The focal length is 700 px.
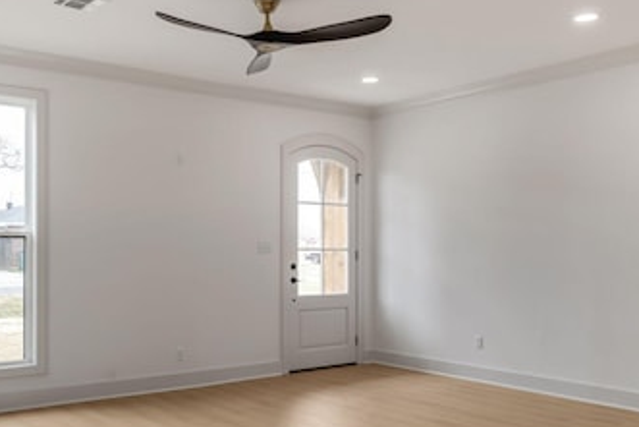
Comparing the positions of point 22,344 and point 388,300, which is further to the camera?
point 388,300

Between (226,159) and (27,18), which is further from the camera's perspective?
(226,159)

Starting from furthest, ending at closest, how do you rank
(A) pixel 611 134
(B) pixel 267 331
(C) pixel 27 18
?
(B) pixel 267 331 > (A) pixel 611 134 > (C) pixel 27 18

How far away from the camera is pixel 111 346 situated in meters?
5.90

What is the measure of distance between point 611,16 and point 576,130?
4.56ft

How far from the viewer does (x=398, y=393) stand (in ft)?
20.1

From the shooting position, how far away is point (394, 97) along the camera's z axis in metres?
7.37

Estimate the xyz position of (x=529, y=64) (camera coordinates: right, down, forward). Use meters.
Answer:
(1.79, -1.26, 6.12)

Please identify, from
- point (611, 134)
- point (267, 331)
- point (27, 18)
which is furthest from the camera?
point (267, 331)

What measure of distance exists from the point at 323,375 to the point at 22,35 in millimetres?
4153

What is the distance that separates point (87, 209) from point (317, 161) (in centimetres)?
263

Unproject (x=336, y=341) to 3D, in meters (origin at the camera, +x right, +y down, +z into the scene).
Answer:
(0.18, 1.39, 7.53)

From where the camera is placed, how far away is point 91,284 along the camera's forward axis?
5825 mm

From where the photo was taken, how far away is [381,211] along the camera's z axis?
7.83 meters

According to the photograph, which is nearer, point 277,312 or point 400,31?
point 400,31

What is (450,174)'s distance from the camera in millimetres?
7074

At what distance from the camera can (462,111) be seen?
23.0 ft

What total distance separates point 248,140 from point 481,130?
2.27 m

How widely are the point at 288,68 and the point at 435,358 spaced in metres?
3.27

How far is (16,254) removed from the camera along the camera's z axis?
5528 mm

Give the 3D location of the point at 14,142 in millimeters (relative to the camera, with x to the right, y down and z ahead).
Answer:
(-2485, -577, 5593)

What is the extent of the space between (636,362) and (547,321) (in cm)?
82

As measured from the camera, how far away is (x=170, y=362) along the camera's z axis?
6266 millimetres
